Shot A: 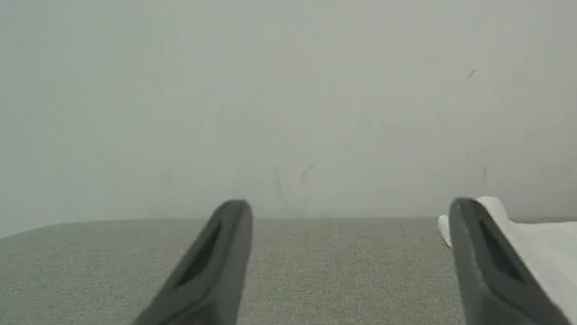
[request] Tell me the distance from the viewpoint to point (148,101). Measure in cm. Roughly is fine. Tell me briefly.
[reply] Close to 65cm.
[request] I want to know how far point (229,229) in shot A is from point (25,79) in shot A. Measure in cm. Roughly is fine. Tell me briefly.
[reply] It's about 64cm.
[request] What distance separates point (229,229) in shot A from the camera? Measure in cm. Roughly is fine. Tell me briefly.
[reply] 10cm or so.
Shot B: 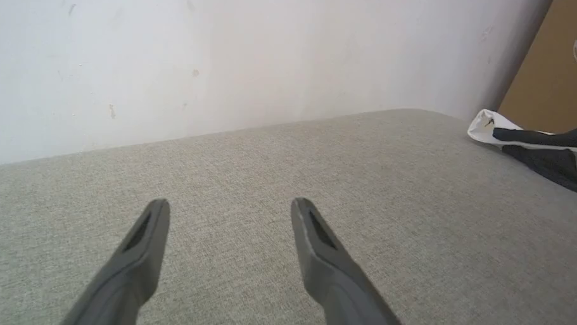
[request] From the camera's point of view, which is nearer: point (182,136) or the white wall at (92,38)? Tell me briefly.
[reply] The white wall at (92,38), I think.
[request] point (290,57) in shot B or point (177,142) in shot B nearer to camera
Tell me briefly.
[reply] That's point (177,142) in shot B.
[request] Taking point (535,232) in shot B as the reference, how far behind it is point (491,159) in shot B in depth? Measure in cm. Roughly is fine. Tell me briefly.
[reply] Around 12cm deeper.
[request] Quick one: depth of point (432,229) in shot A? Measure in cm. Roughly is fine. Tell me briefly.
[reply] It's about 48cm away.
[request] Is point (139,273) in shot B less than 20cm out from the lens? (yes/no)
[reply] Yes
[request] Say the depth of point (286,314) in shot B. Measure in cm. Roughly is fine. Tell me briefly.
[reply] Close to 15cm.
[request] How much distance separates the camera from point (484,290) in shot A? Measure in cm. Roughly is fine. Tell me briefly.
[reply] Point (484,290) in shot A sits about 8cm away.
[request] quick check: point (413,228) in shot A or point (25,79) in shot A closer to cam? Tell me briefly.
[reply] That would be point (413,228) in shot A.
